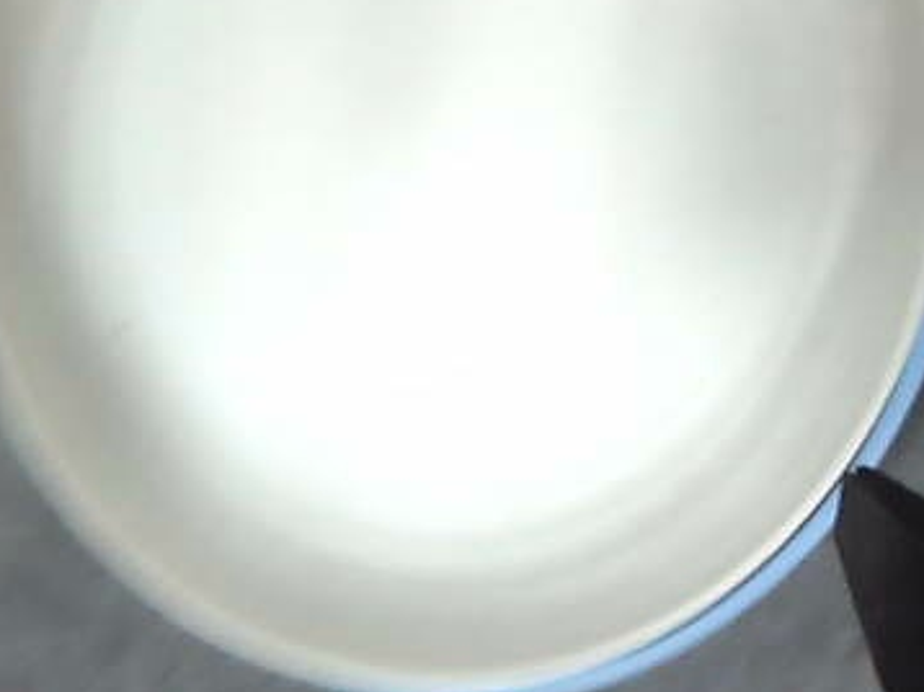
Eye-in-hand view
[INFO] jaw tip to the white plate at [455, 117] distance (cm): 14
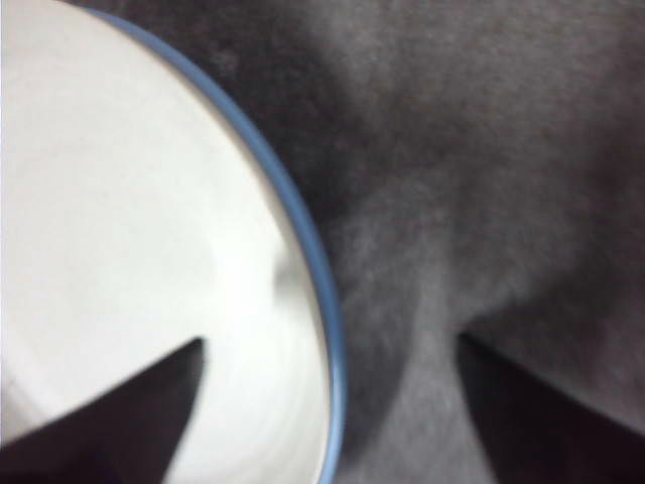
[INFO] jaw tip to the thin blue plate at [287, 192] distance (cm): 4
